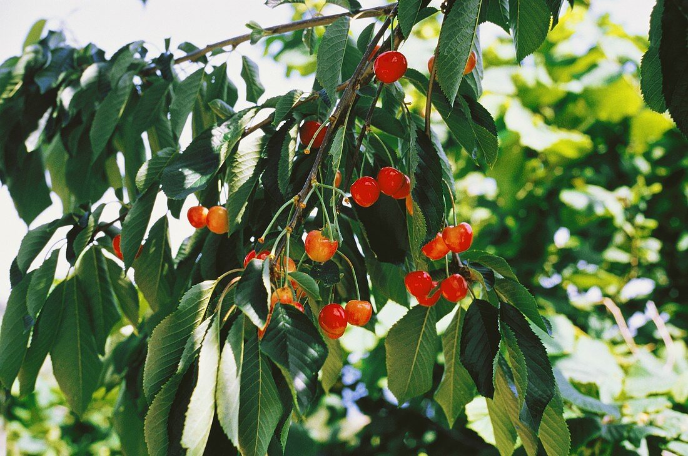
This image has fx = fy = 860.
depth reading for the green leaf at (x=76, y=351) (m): 0.650
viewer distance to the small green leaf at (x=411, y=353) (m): 0.569
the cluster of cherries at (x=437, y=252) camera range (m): 0.545
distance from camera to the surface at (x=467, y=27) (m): 0.482
